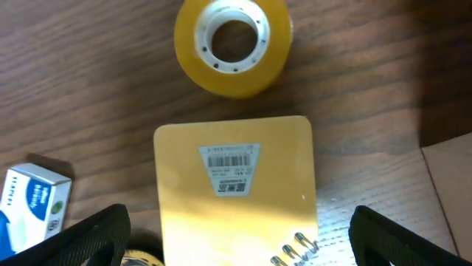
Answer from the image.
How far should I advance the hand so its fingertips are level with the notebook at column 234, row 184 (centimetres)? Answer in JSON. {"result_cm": 2.4}
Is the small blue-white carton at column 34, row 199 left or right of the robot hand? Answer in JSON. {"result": "left"}
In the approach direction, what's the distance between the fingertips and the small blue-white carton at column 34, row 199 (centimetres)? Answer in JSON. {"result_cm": 2.7}
